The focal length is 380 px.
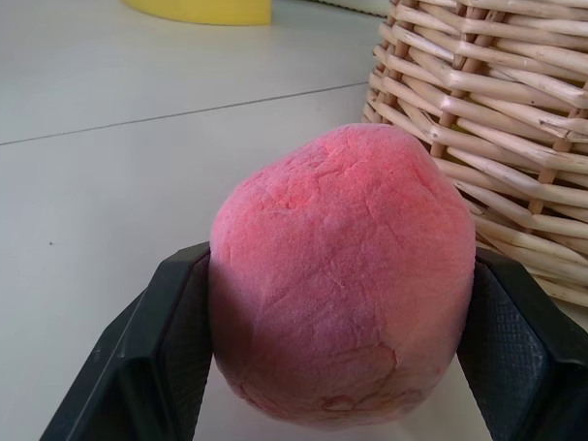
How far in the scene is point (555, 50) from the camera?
9.2 cm

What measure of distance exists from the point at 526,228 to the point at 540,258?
0.010 meters

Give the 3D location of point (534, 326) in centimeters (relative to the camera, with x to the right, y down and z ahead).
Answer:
(4.0, 1.8, 6.2)

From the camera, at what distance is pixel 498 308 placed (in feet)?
0.236

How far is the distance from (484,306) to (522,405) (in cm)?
1.9

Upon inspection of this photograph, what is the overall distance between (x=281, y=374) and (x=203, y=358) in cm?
1.9

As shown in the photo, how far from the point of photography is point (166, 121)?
0.663ft

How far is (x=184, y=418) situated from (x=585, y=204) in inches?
4.42

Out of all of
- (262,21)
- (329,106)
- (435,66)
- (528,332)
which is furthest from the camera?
(262,21)

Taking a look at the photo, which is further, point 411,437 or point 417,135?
point 417,135

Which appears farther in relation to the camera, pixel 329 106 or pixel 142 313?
pixel 329 106

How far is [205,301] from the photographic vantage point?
81 millimetres

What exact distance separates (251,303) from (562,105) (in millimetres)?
92

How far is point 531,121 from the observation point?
102 mm

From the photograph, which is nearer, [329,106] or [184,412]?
[184,412]

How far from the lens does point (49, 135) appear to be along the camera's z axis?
18.8 cm

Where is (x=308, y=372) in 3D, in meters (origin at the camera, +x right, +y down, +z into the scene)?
(0.003, 0.028, 0.069)

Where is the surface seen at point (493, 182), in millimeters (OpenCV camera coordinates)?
(62, -12, 117)

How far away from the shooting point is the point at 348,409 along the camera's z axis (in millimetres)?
71

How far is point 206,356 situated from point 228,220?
0.097ft

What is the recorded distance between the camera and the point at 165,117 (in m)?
0.204

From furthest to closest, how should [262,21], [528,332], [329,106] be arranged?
[262,21] → [329,106] → [528,332]

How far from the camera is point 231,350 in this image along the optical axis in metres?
0.076
